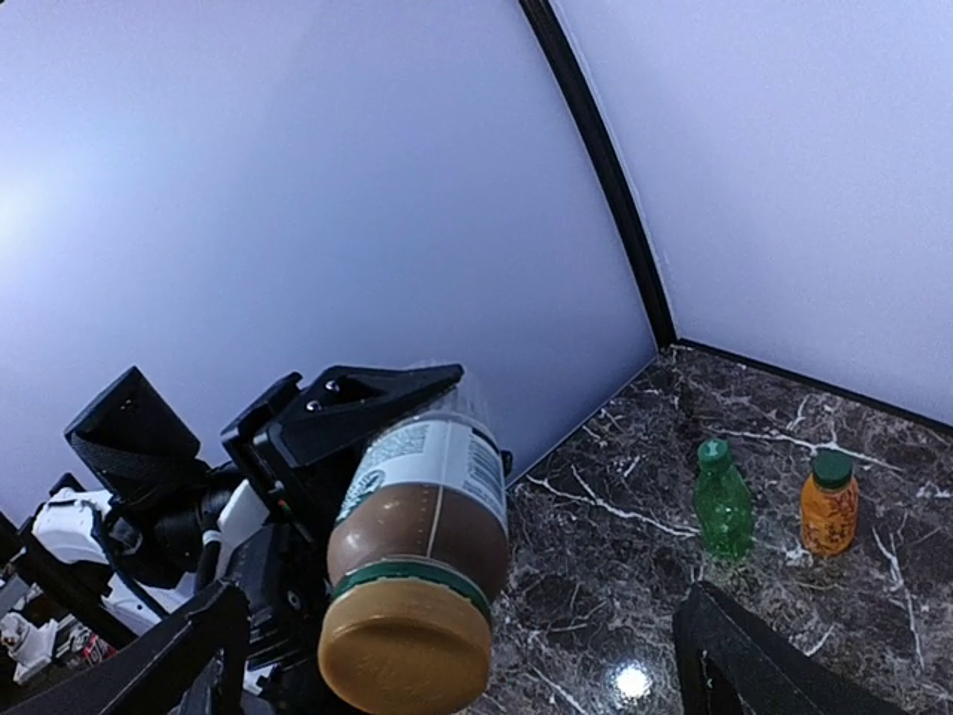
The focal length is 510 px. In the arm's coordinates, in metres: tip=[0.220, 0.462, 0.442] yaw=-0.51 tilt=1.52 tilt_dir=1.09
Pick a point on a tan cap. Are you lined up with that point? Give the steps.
Tan cap: at (405, 644)
Spot straight below the gripper: (464, 618)
Error right in the image ≈ -0.012 m
Error up in the image ≈ -0.005 m
Image right, in the arm's axes = (cos(yaw), sin(yaw)) = (cos(-0.51), sin(-0.51)) = (0.873, -0.488)
Image up, in the arm's axes = (-sin(yaw), cos(yaw)) = (0.488, 0.873)
Move = error right × image right + error up × image up = -0.012 × (0.873, -0.488) + (-0.005) × (0.488, 0.873) = (-0.013, 0.001) m
Target = tip + move = (0.220, 0.462) + (-0.013, 0.001) = (0.207, 0.463) m
Distance to move = √((-0.013)² + 0.001²) = 0.013 m
Lined up (within 0.02 m)? 0.013 < 0.02, so yes
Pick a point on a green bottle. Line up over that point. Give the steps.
Green bottle: at (722, 498)
Spot straight below the gripper: (464, 618)
Error right in the image ≈ 0.123 m
Error up in the image ≈ 0.258 m
Image right, in the arm's axes = (cos(yaw), sin(yaw)) = (cos(-0.51), sin(-0.51)) = (0.873, -0.488)
Image up, in the arm's axes = (-sin(yaw), cos(yaw)) = (0.488, 0.873)
Move = error right × image right + error up × image up = 0.123 × (0.873, -0.488) + 0.258 × (0.488, 0.873) = (0.233, 0.165) m
Target = tip + move = (0.220, 0.462) + (0.233, 0.165) = (0.453, 0.627) m
Distance to move = √(0.233² + 0.165²) = 0.286 m
Lined up to begin with (within 0.02 m)? 0.286 ≥ 0.02, so no
